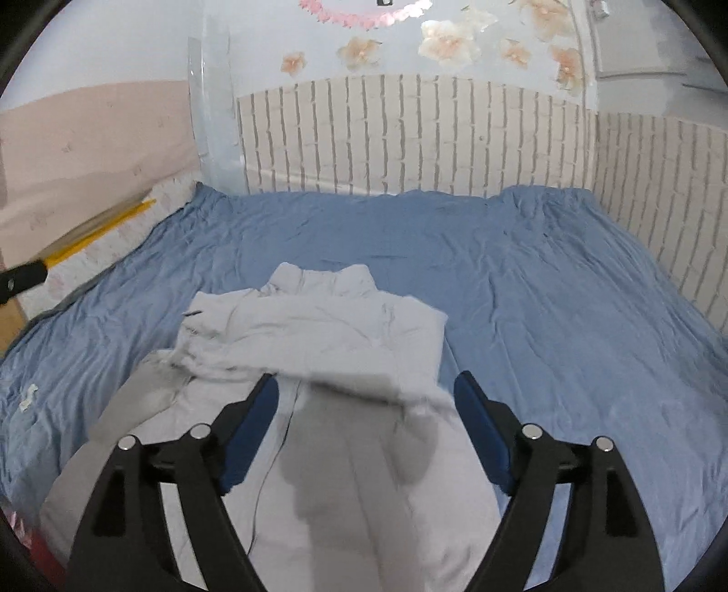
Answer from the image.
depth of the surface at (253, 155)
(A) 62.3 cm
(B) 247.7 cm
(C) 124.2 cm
(C) 124.2 cm

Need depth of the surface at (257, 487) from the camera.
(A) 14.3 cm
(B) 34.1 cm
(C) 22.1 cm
(C) 22.1 cm

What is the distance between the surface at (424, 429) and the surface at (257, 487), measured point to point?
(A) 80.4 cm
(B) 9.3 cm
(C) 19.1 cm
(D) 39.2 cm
(C) 19.1 cm

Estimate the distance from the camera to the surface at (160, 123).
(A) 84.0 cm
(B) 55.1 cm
(A) 84.0 cm

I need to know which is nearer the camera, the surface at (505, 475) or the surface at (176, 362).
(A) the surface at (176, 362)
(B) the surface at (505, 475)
(B) the surface at (505, 475)

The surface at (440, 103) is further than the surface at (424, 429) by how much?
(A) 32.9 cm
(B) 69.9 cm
(B) 69.9 cm

